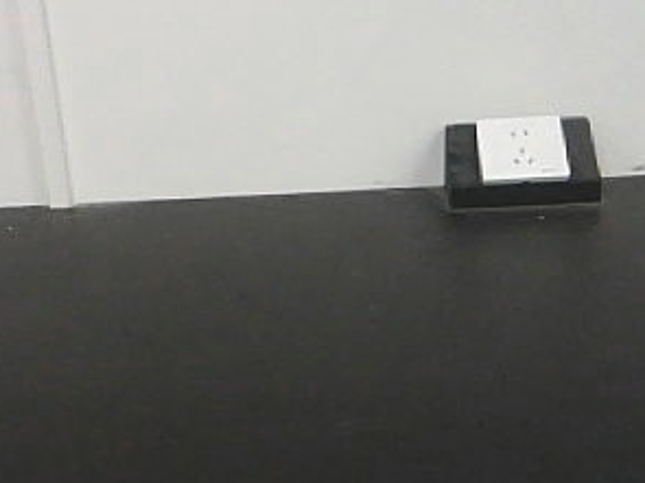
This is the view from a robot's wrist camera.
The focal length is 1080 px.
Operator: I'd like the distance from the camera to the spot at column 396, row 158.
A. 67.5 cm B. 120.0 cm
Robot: B.
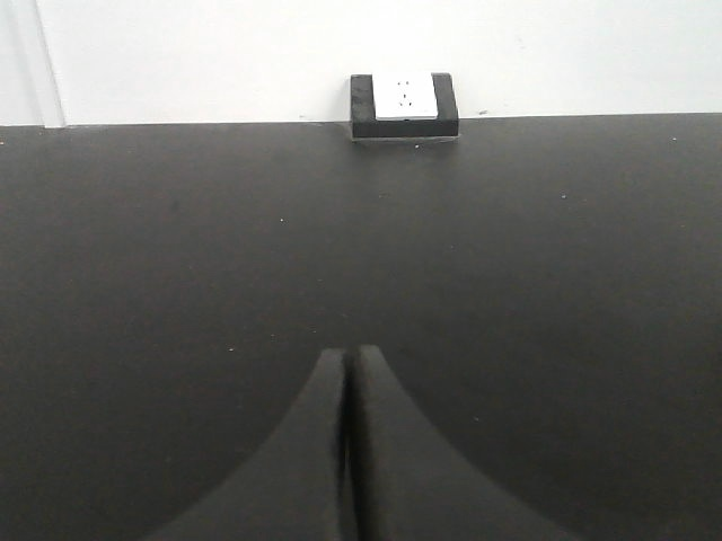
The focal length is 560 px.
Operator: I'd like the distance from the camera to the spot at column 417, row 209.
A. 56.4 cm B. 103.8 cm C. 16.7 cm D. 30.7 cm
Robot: A.
